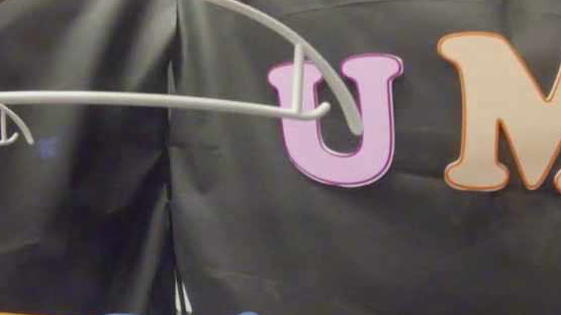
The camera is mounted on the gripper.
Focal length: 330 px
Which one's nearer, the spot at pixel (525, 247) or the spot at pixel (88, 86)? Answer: It's the spot at pixel (525, 247).
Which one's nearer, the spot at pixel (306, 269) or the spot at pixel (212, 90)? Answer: It's the spot at pixel (306, 269).
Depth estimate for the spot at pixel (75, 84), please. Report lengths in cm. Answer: About 60.7 cm from the camera.
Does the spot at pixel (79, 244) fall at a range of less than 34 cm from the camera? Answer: no
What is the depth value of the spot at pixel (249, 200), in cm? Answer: Roughly 74.6 cm.
